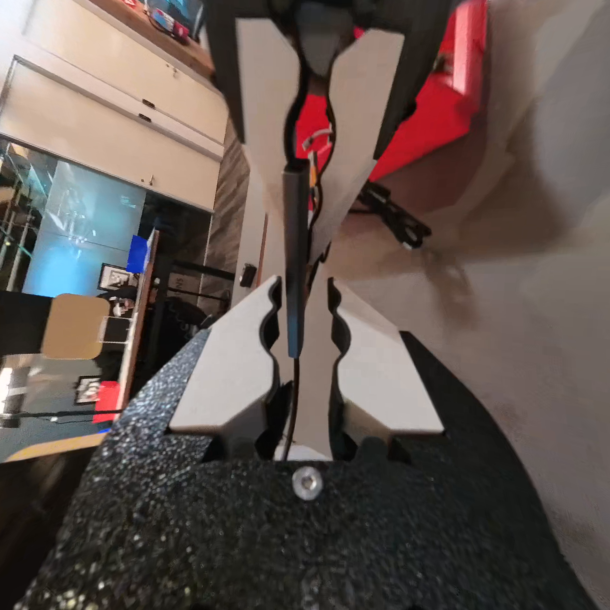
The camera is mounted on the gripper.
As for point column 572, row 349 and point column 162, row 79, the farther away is point column 162, row 79.
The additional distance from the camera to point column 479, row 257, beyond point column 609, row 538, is 86 millimetres.
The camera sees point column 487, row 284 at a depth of 235 millimetres.
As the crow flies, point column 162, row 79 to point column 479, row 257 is 5402 millimetres.
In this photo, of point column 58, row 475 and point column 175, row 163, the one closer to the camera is point column 58, row 475.
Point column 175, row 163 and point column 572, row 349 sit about 4776 millimetres from each other.
